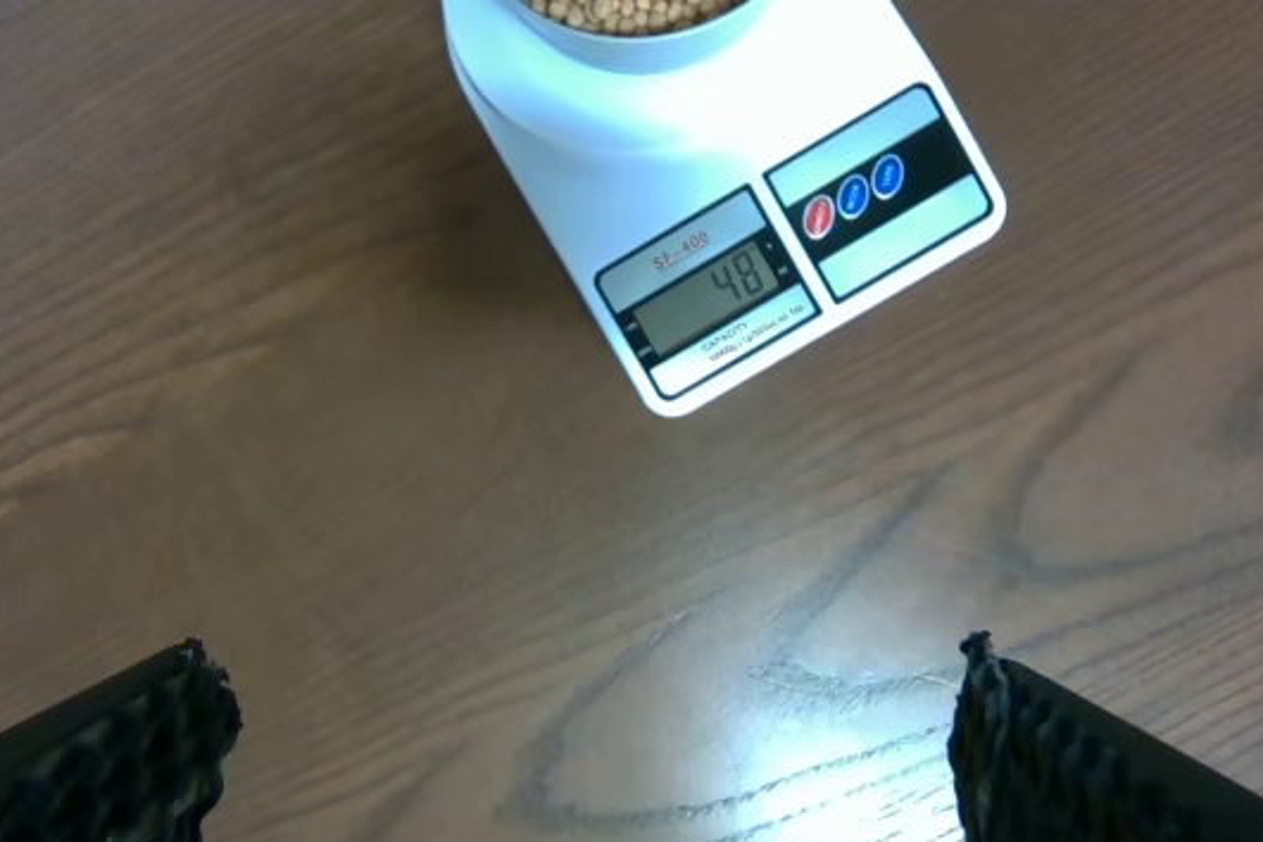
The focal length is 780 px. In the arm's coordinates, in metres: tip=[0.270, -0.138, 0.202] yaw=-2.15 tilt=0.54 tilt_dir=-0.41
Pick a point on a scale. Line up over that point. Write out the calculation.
Scale: pixel (743, 155)
Where the gripper would land: (646, 555)
Gap right in the picture ≈ 0.035 m
Gap up in the picture ≈ 0.147 m
Picture right, in the arm's axes = (cos(yaw), sin(yaw)) = (cos(-2.15), sin(-2.15)) = (-0.547, -0.837)
Picture up, in the arm's axes = (-sin(yaw), cos(yaw)) = (0.837, -0.547)
Move = gap right × picture right + gap up × picture up = 0.035 × (-0.547, -0.837) + 0.147 × (0.837, -0.547) = (0.104, -0.110) m
Target = tip + move = (0.270, -0.138) + (0.104, -0.110) = (0.374, -0.248) m
Distance to move = √(0.104² + (-0.110)²) = 0.151 m
Lined up before the move (within 0.02 m)? 0.151 ≥ 0.02, so no
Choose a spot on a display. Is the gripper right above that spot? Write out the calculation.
Display: pixel (731, 284)
Where the gripper would land: (646, 555)
Gap right in the picture ≈ 0.031 m
Gap up in the picture ≈ 0.102 m
Picture right, in the arm's axes = (cos(yaw), sin(yaw)) = (cos(-2.15), sin(-2.15)) = (-0.547, -0.837)
Picture up, in the arm's axes = (-sin(yaw), cos(yaw)) = (0.837, -0.547)
Move = gap right × picture right + gap up × picture up = 0.031 × (-0.547, -0.837) + 0.102 × (0.837, -0.547) = (0.068, -0.082) m
Target = tip + move = (0.270, -0.138) + (0.068, -0.082) = (0.338, -0.220) m
Distance to move = √(0.068² + (-0.082)²) = 0.107 m
Lined up (within 0.02 m)? 0.107 ≥ 0.02, so no
